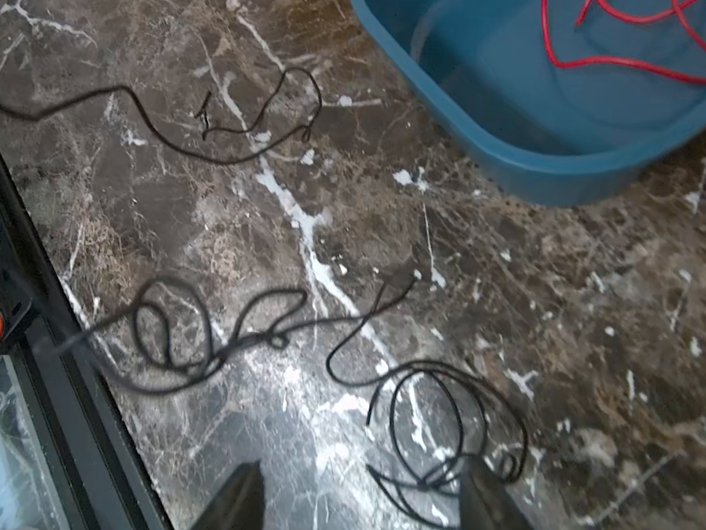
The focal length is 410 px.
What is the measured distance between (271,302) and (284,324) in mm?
15

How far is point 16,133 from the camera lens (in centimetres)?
37.6

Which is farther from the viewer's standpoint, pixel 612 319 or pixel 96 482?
pixel 96 482

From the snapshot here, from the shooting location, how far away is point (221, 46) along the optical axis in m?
0.296

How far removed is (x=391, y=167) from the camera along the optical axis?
0.734 feet

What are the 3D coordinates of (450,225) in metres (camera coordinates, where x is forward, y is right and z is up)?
(0.204, 0.050, 0.019)

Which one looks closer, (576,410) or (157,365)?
(576,410)

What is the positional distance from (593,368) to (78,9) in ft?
1.631

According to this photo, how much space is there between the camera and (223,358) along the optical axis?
0.785ft

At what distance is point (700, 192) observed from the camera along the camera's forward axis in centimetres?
16.7

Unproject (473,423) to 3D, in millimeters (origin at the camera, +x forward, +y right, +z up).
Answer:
(182, 54, -66)

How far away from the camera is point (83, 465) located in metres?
0.259

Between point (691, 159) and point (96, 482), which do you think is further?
point (96, 482)

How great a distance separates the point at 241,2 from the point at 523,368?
0.986 ft

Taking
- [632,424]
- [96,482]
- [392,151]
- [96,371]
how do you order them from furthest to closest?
[96,371], [96,482], [392,151], [632,424]

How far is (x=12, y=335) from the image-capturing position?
0.302m

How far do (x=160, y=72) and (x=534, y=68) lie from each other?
272 millimetres

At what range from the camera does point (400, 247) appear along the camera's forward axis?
21.2 centimetres

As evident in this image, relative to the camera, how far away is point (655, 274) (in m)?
0.167

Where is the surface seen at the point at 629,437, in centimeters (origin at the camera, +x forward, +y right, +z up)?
(16.0, 11.0, -6.4)

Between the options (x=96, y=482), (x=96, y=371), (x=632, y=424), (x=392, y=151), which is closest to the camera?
(x=632, y=424)

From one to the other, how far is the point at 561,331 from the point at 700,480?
2.60 inches

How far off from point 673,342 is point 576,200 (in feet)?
0.212
